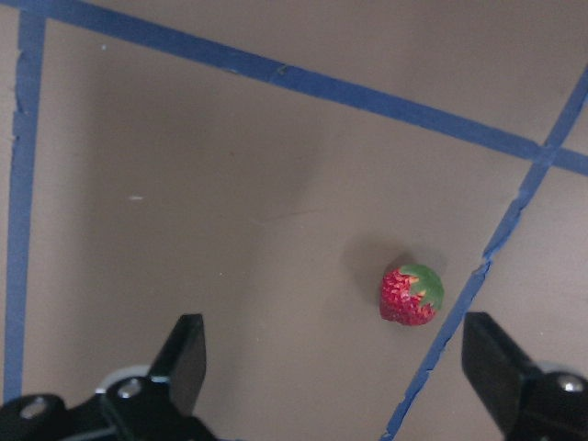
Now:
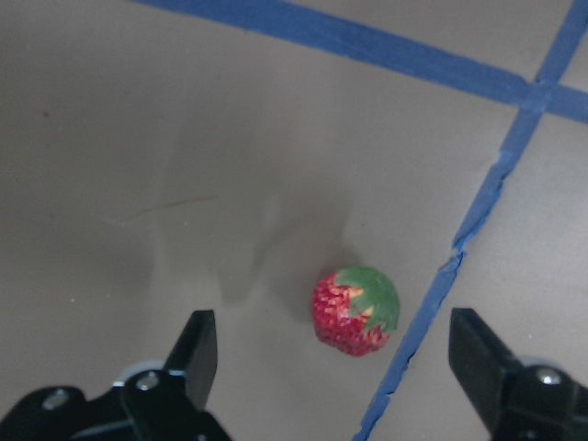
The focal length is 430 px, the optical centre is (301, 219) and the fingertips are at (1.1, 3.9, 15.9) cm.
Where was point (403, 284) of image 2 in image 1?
[446, 281]
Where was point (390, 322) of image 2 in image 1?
[437, 302]
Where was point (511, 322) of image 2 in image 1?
[526, 320]
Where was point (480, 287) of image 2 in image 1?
[503, 289]
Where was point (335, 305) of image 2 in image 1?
[399, 288]
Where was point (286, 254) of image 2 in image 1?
[364, 252]
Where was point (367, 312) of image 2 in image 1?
[421, 293]
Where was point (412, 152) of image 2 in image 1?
[457, 188]
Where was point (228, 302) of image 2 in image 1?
[321, 284]
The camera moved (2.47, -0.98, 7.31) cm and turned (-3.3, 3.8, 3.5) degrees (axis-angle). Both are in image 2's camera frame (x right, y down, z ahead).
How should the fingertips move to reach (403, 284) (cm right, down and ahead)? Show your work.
In image 1: (446, 281)
Lens distortion: small
Corrected for the turn = (446, 281) rotated by (3.3, -3.8, -3.5) degrees = (417, 247)
Parallax in y = 247 − 284 = -37 px
Pixels from centre = 247 − 219 = 28 px
Depth = (focal length × move down − pixels from centre × move ahead) ÷ parallax = (430 × (-0.98) − 28 × 7.31) ÷ (-37) = (-421.4 − 204.68) ÷ (-37) = -626.08 ÷ (-37) = 16.9 cm
Right of the camera = (x − centre x) × depth ÷ focal length = (403 − 301) × 16.9 ÷ 430 = 4.0 cm
Down from the camera = (y − centre y) × depth ÷ focal length = (284 − 219) × 16.9 ÷ 430 = 2.6 cm
Offset = (right, down, depth) − fingertips = (4.0, 2.6, 16.9) − (1.1, 3.9, 15.9) = (2.9, -1.3, 1.0) cm
Would closing now pinch that exact spot? maybe
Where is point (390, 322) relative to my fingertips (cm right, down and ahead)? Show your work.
In image 1: (437, 302)
Lens distortion: small
Corrected for the turn = (437, 302) rotated by (3.3, -3.8, -3.5) degrees = (409, 268)
Parallax in y = 268 − 322 = -54 px
Pixels from centre = 268 − 219 = 49 px
Depth = (focal length × move down − pixels from centre × move ahead) ÷ parallax = (430 × (-0.98) − 49 × 7.31) ÷ (-54) = (-421.4 − 358.19) ÷ (-54) = -779.59 ÷ (-54) = 14.4 cm
Right of the camera = (x − centre x) × depth ÷ focal length = (390 − 301) × 14.4 ÷ 430 = 3.0 cm
Down from the camera = (y − centre y) × depth ÷ focal length = (322 − 219) × 14.4 ÷ 430 = 3.4 cm
Offset = (right, down, depth) − fingertips = (3.0, 3.4, 14.4) − (1.1, 3.9, 15.9) = (1.9, -0.5, -1.5) cm
Would closing now pinch that exact spot? yes
